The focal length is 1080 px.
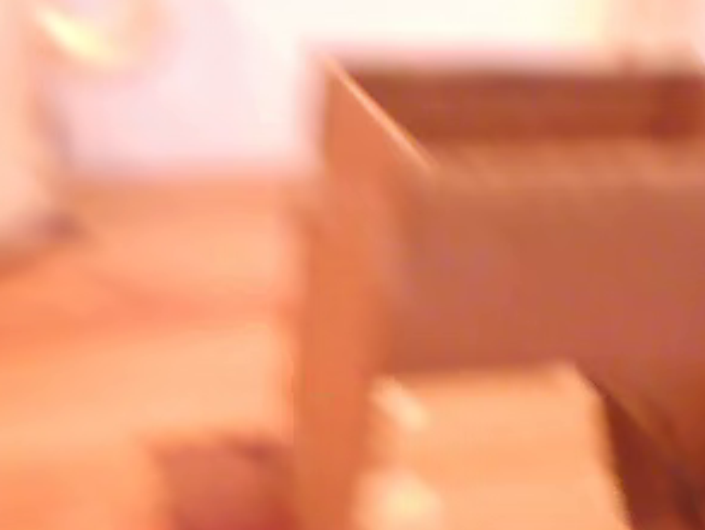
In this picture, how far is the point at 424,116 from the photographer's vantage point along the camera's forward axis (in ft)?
1.302

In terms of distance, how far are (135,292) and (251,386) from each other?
0.114 m

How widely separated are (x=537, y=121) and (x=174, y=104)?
0.377 metres

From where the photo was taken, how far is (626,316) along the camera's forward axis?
0.327m

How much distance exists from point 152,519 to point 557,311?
0.620 ft

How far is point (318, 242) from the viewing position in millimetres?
371

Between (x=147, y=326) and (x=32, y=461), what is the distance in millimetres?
128

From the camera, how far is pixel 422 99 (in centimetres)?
39.3

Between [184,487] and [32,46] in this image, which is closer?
[184,487]

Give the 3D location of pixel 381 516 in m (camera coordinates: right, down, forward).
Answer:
(0.010, 0.090, 0.382)

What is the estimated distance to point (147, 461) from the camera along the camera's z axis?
451 mm

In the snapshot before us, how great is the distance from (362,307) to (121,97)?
1.436 ft

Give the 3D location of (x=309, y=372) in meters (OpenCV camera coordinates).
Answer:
(-0.016, 0.039, 0.389)

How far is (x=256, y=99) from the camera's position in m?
0.751

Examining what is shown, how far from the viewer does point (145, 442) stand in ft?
1.523

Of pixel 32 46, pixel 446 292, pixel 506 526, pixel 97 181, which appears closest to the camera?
pixel 446 292

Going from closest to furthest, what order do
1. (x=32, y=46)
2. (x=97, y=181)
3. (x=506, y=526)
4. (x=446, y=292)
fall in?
(x=446, y=292)
(x=506, y=526)
(x=32, y=46)
(x=97, y=181)

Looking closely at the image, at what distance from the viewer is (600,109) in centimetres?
41.6

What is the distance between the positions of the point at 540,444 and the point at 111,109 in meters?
0.407

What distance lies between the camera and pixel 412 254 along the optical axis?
298 millimetres

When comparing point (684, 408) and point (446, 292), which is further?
point (684, 408)

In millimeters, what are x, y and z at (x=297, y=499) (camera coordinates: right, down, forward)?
(-21, 91, 413)
